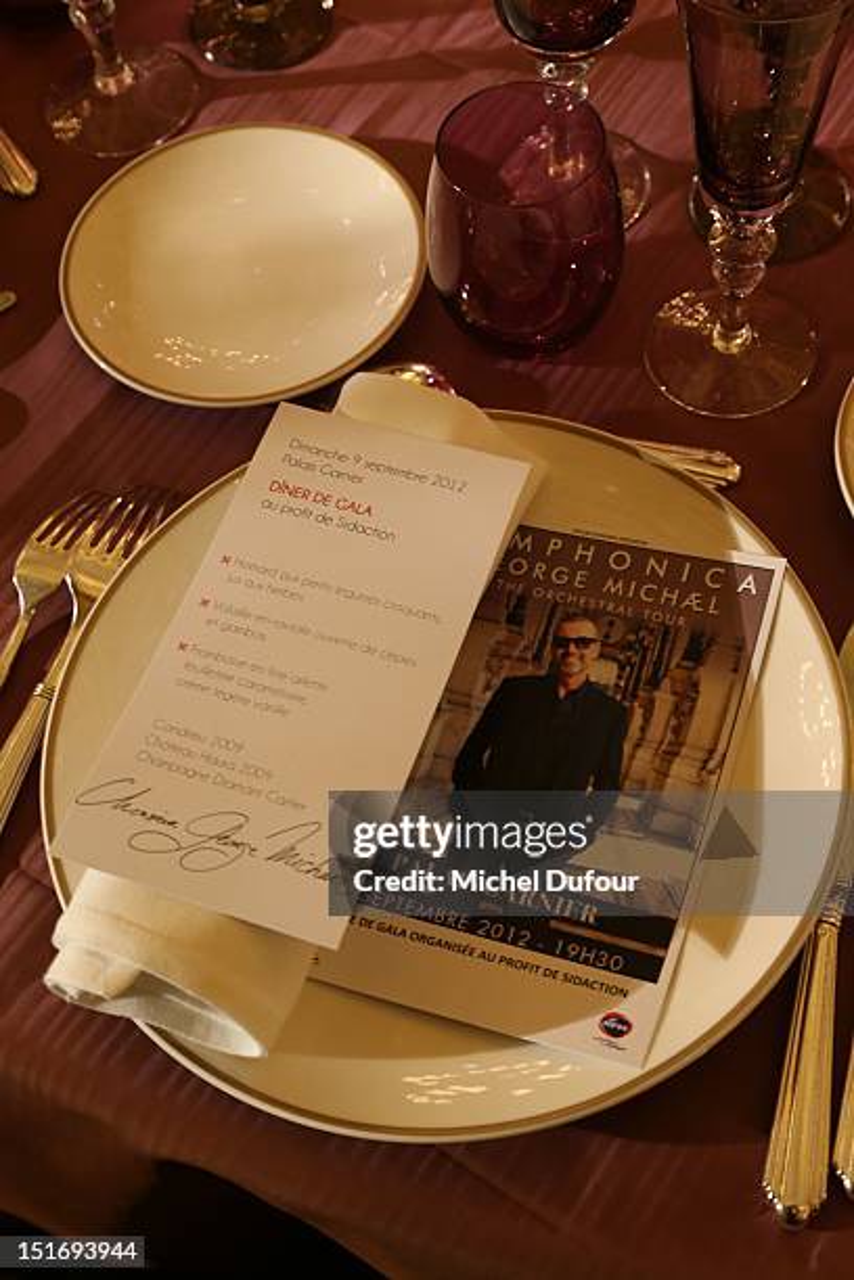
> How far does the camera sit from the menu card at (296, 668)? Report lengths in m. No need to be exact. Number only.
0.74
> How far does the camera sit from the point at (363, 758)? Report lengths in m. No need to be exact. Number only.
0.73
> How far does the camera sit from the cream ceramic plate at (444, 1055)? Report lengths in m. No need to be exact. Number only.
0.70
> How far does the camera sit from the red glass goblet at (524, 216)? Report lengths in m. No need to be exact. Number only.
0.81
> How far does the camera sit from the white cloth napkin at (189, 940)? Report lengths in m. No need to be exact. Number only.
0.69
